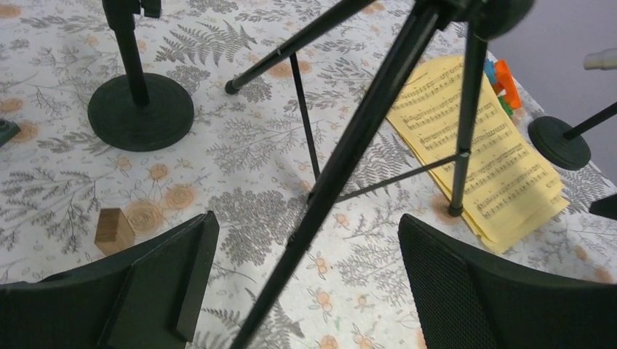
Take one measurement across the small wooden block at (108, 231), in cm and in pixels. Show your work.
Actual span ~ 2.9 cm
Edge pixels: (95, 238), (127, 222)
Span in pixels = sqrt((127 - 95)**2 + (238 - 222)**2) = 36 px
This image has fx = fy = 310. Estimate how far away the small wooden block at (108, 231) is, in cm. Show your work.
Depth = focal length * actual span / span in pixels = 310 * 2.9 / 36 = 25.0 cm
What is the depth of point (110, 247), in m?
0.246
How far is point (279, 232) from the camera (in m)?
0.341
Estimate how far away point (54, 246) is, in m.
0.279
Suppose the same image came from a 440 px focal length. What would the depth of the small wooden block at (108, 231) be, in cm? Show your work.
Depth = focal length * actual span / span in pixels = 440 * 2.9 / 36 = 35.4 cm
